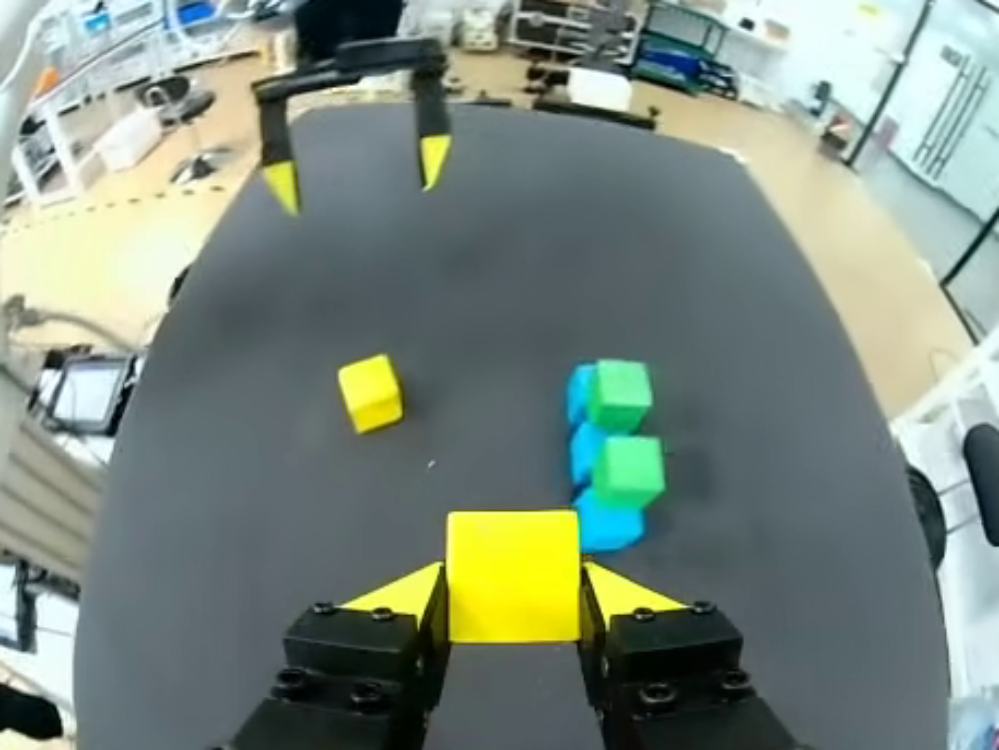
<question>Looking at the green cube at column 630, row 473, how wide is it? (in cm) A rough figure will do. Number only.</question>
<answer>4</answer>
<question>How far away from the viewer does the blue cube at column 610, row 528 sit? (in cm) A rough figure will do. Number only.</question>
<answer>24</answer>
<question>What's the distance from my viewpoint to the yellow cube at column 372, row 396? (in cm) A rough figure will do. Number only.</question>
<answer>26</answer>
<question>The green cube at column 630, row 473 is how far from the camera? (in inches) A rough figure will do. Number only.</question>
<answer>9</answer>
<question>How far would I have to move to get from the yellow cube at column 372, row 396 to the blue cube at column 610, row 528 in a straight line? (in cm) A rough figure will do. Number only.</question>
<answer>15</answer>
